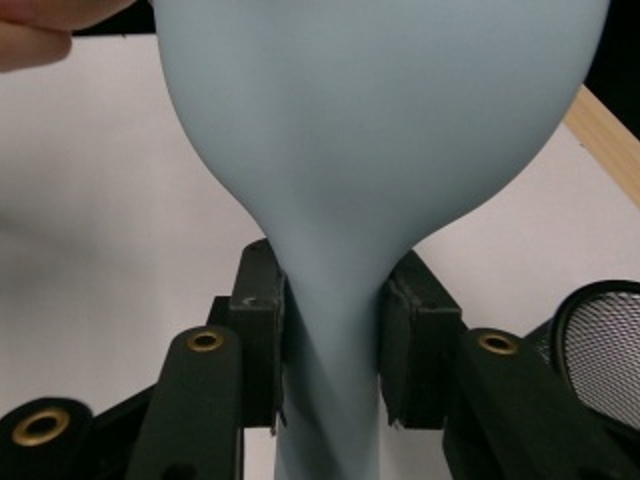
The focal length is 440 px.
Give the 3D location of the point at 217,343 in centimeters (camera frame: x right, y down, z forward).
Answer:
(-1.7, 1.7, 6.9)

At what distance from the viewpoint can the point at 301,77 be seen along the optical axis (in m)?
0.069

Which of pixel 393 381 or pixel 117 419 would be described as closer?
pixel 117 419

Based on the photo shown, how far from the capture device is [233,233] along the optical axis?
28.7 centimetres

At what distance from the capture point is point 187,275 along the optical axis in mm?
265

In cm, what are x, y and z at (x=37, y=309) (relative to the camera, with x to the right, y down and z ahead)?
(-16.4, 4.0, 23.6)

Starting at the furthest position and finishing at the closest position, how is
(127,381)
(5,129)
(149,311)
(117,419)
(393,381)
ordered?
1. (5,129)
2. (149,311)
3. (127,381)
4. (393,381)
5. (117,419)

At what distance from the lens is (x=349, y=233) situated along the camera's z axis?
8.2cm

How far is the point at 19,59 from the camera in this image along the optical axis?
0.132m

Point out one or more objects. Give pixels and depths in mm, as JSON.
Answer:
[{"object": "pale blue hairbrush", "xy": [359, 151], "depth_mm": 73}]

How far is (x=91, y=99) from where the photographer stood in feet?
1.087

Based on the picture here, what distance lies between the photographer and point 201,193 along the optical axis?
0.986ft

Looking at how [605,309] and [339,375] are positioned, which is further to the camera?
[605,309]

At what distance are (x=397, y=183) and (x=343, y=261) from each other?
1.9 centimetres

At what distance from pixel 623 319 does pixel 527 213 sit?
6.06 inches

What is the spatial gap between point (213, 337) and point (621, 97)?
4.639ft

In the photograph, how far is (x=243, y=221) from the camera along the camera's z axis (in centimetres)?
29.4

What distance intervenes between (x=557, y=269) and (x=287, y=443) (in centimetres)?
28.2
